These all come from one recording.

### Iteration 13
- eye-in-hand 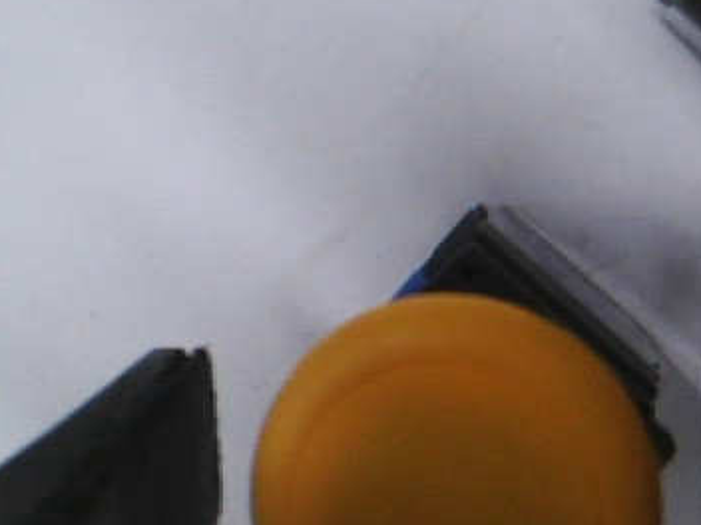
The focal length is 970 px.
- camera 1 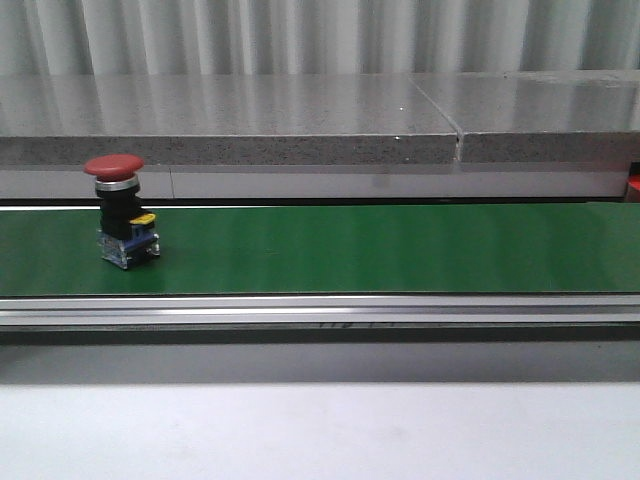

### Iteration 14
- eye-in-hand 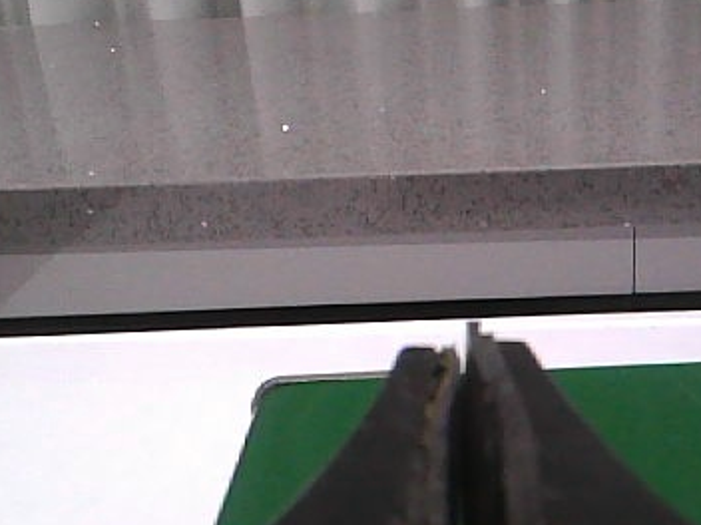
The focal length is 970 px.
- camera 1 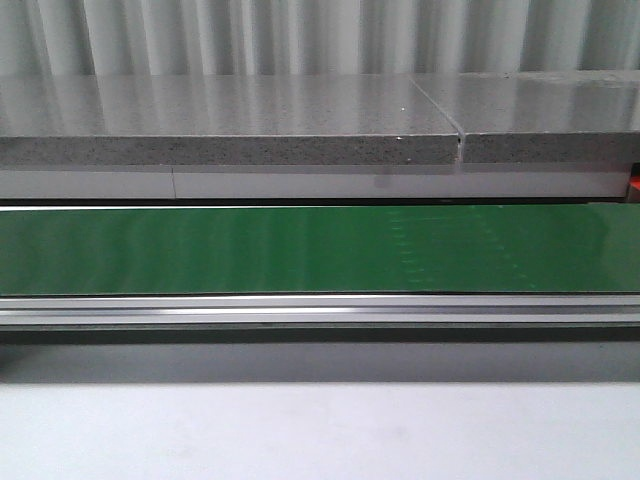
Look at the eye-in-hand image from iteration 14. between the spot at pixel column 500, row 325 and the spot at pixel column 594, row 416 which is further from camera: The spot at pixel column 500, row 325
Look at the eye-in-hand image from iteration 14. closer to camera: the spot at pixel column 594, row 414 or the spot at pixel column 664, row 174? The spot at pixel column 594, row 414
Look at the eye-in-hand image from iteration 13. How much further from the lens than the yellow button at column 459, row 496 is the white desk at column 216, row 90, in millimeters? 80 millimetres
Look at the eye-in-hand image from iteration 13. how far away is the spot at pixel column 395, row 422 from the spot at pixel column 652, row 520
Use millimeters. 25 millimetres
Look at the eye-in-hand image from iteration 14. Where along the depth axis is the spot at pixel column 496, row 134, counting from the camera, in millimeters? 629 millimetres
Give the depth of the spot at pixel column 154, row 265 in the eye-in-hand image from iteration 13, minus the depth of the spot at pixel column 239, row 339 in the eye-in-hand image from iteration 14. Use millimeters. -434 millimetres
